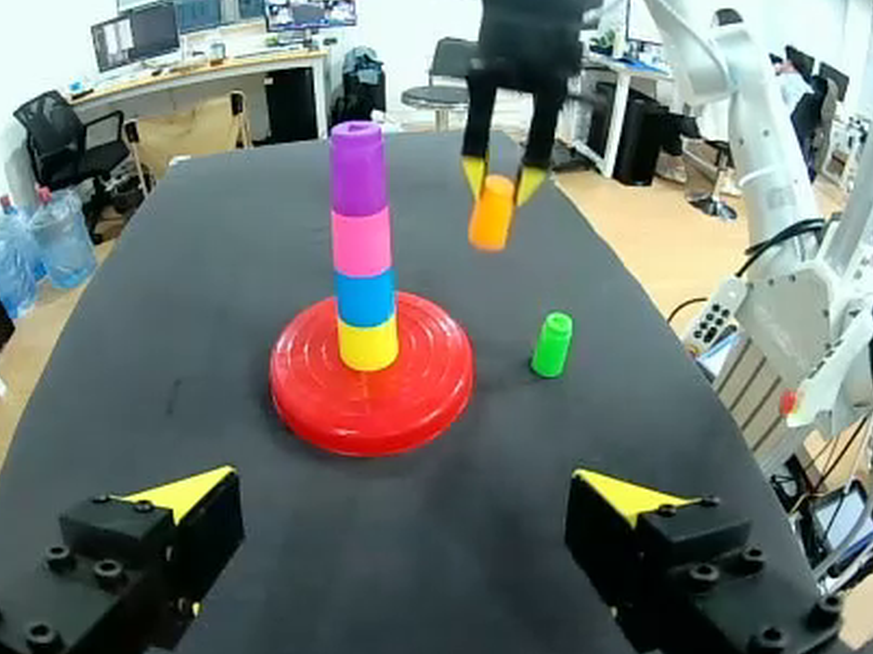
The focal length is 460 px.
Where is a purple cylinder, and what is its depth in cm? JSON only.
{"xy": [354, 144], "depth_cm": 25.5}
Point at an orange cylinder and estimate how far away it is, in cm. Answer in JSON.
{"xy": [494, 208], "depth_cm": 36.0}
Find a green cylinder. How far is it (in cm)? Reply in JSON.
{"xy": [557, 332], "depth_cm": 35.3}
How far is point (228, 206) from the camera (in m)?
0.65
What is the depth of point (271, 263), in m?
0.53
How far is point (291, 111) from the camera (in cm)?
280.8
